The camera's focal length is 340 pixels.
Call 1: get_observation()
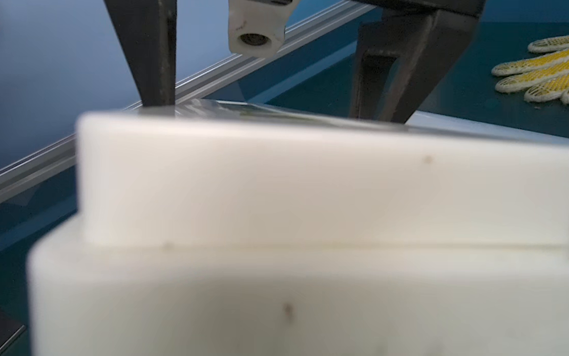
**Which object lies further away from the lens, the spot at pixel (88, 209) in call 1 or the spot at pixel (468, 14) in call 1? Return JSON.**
{"result": "spot at pixel (468, 14) in call 1"}

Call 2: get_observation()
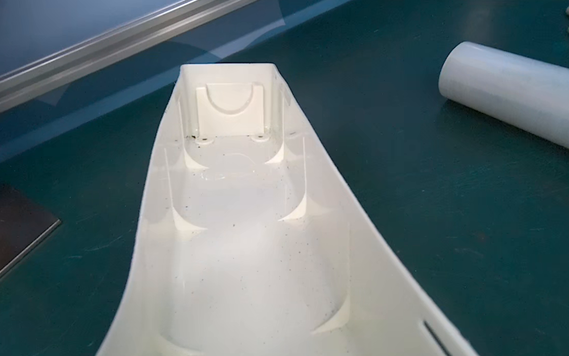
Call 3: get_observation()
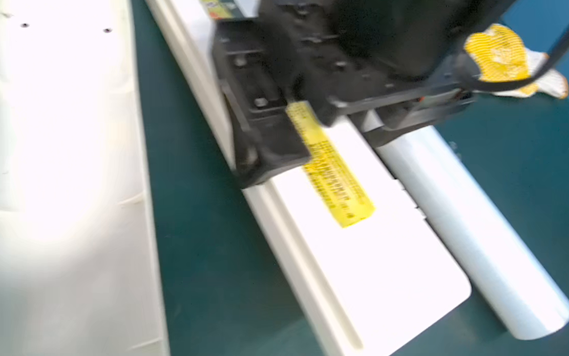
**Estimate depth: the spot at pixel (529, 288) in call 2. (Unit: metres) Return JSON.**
{"result_m": 0.197}

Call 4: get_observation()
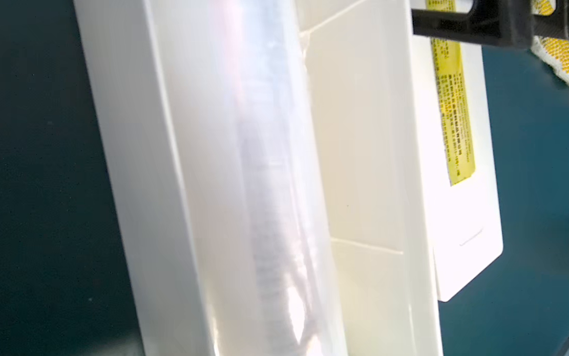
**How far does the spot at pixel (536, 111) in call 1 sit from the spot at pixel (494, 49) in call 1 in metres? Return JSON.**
{"result_m": 0.154}

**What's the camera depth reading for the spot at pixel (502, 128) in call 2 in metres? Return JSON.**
{"result_m": 0.275}

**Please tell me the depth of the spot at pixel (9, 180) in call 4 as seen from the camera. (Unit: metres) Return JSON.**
{"result_m": 0.103}

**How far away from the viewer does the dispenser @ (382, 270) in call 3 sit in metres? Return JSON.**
{"result_m": 0.173}

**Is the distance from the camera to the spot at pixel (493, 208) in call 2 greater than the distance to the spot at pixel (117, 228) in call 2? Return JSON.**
{"result": false}

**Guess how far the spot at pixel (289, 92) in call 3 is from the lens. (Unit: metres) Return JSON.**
{"result_m": 0.143}

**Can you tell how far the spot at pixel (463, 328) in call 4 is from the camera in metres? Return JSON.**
{"result_m": 0.265}

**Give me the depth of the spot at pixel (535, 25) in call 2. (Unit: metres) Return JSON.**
{"result_m": 0.361}

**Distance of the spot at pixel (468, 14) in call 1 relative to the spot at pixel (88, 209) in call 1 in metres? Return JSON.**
{"result_m": 0.119}

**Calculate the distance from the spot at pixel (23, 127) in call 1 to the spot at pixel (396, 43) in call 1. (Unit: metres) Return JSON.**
{"result_m": 0.484}

